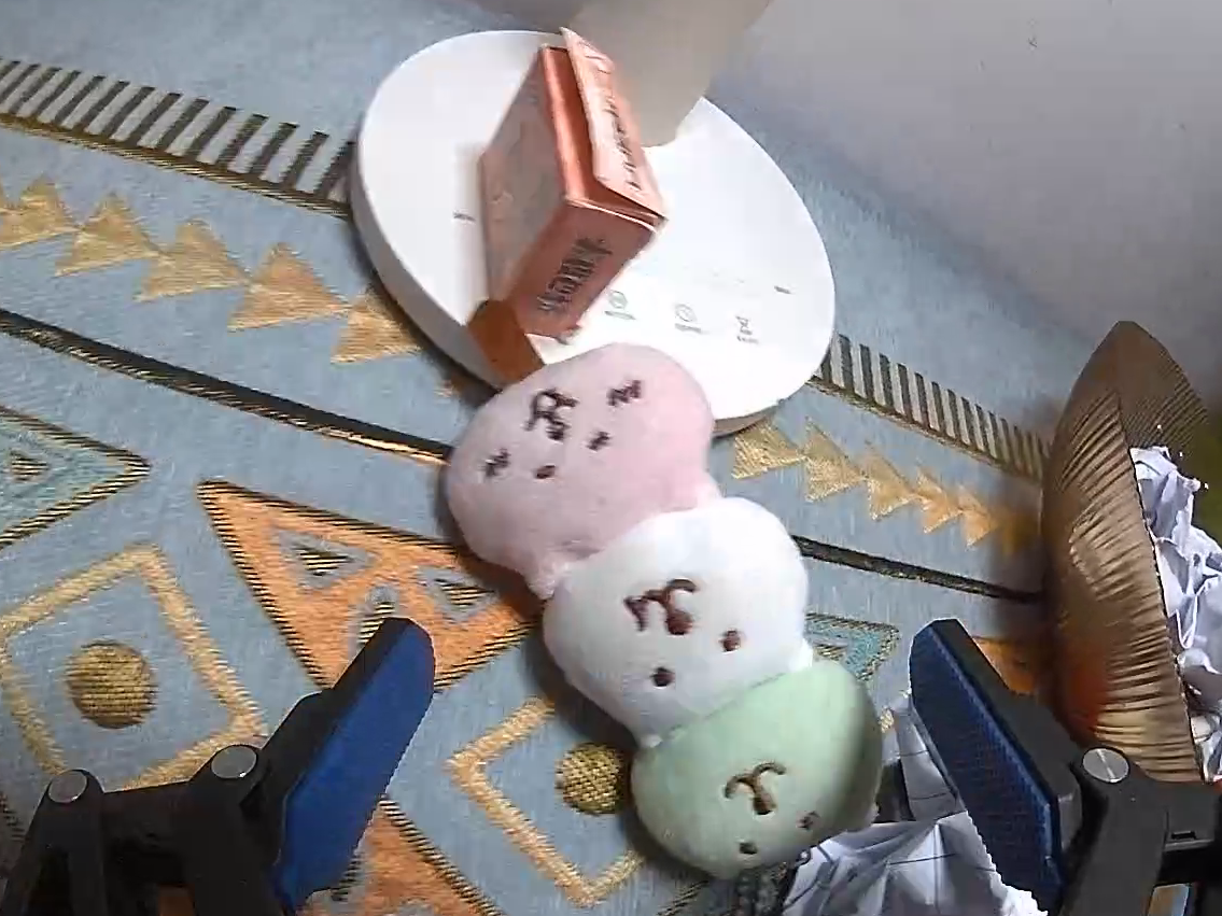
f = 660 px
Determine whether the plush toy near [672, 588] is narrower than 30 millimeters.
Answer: no
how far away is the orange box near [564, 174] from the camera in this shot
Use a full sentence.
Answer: The range from the camera to the orange box near [564, 174] is 113 millimeters.
